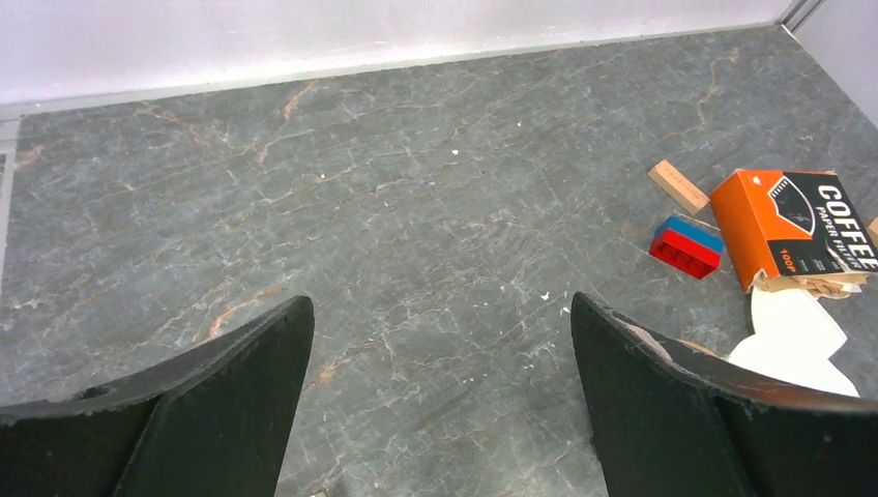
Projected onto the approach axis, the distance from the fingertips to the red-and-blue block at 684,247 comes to 224 millimeters.
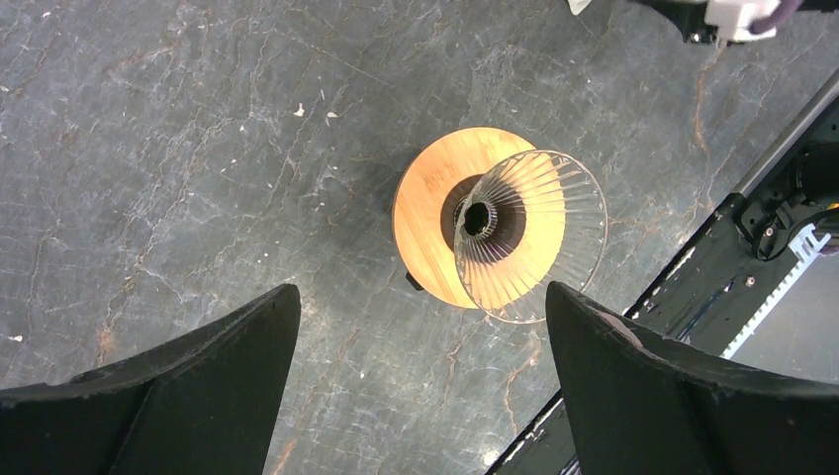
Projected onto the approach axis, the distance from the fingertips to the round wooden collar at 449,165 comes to 130 millimeters.
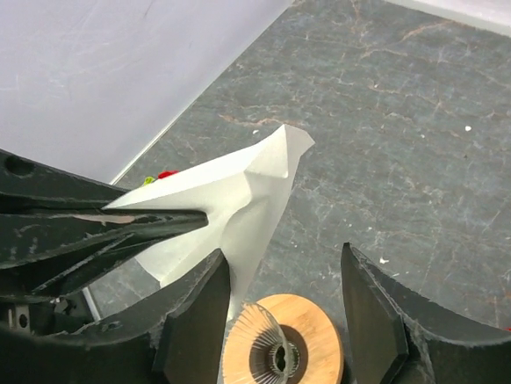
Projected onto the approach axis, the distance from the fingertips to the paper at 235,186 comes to 22 millimeters.
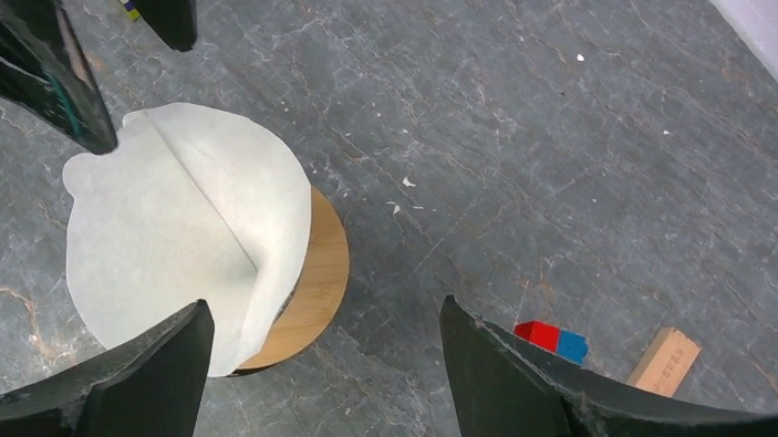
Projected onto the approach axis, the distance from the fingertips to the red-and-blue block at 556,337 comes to 84 millimeters.
